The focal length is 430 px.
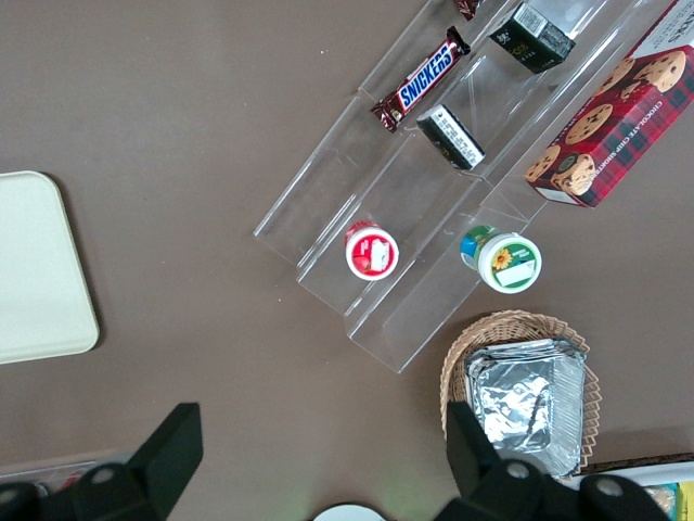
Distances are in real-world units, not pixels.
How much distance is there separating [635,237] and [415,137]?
1.143 feet

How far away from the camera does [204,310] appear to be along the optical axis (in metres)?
0.603

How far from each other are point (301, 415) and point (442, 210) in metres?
0.366

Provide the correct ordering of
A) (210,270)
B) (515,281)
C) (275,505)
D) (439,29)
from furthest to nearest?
(275,505), (210,270), (439,29), (515,281)

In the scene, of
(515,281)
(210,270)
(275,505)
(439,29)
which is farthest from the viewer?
(275,505)

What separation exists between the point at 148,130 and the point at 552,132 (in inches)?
18.84

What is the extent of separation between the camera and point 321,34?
1.742ft

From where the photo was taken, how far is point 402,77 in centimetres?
54.3

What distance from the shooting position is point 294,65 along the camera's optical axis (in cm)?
53.7

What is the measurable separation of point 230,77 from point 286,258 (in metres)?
0.240

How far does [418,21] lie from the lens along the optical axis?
1.745ft

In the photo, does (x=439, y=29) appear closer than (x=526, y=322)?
Yes

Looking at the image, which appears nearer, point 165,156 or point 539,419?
point 165,156

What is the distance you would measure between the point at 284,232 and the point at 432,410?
1.164ft

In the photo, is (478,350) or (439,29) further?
(478,350)

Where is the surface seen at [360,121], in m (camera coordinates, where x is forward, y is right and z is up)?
(0.556, 0.009, 0.176)

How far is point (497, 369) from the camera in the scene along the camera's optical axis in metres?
0.594

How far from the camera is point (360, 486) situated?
0.680 metres

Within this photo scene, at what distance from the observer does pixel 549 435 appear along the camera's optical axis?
612mm

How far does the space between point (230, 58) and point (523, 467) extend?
21.79 inches

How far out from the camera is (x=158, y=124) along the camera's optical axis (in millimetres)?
543

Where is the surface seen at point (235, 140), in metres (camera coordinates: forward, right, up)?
(0.553, -0.151, 0.150)

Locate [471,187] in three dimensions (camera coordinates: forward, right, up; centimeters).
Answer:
(50.5, 13.8, 8.2)
